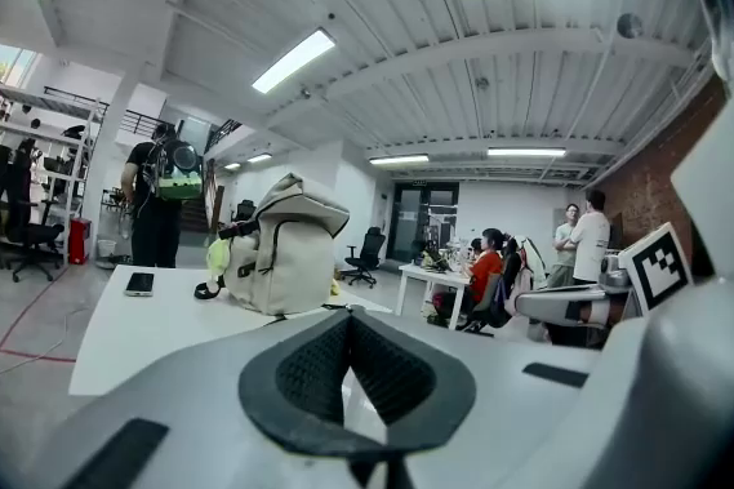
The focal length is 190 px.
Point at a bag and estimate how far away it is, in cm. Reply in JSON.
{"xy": [281, 252], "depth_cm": 49.2}
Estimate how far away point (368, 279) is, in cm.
364.3
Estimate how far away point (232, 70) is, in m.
2.091
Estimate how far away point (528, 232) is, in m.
3.401
